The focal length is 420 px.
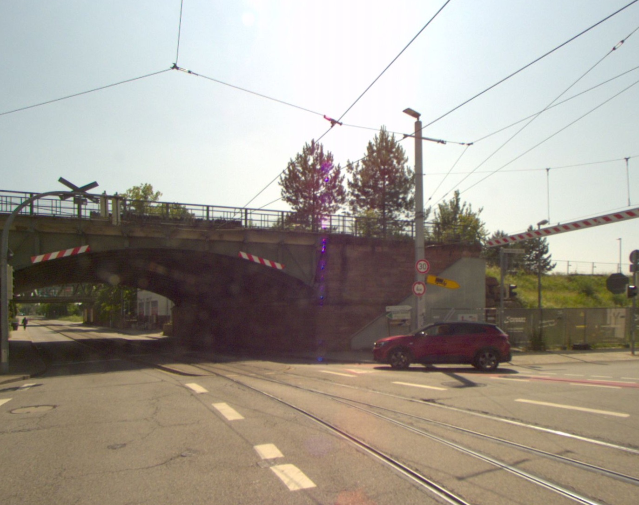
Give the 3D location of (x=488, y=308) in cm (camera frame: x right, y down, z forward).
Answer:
(953, 322, 2356)

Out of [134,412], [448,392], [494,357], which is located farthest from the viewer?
[494,357]

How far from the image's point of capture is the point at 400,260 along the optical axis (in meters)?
22.3

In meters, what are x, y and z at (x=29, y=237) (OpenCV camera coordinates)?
(-12.13, -0.52, 18.13)

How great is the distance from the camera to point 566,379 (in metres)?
11.2

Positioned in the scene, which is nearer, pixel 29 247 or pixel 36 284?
pixel 29 247

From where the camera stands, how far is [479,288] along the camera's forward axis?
23239 mm

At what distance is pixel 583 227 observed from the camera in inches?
476

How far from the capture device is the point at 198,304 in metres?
35.4

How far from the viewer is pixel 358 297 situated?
21.3m

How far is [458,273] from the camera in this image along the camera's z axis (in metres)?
22.9

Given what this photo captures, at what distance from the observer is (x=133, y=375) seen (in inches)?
519

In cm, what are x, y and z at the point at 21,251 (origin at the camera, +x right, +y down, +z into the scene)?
(-1234, 6, 1792)

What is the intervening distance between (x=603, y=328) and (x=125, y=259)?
23.7 m

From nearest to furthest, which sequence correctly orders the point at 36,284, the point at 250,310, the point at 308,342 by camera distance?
the point at 308,342 → the point at 250,310 → the point at 36,284

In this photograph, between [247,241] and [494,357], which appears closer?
[494,357]

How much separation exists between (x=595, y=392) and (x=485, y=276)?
15.0 metres

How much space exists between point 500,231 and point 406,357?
49537 mm

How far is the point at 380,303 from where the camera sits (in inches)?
843

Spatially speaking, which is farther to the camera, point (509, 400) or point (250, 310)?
point (250, 310)

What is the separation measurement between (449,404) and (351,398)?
1.92 meters

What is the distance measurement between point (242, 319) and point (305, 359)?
10.3 meters

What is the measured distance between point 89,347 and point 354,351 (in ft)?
59.6
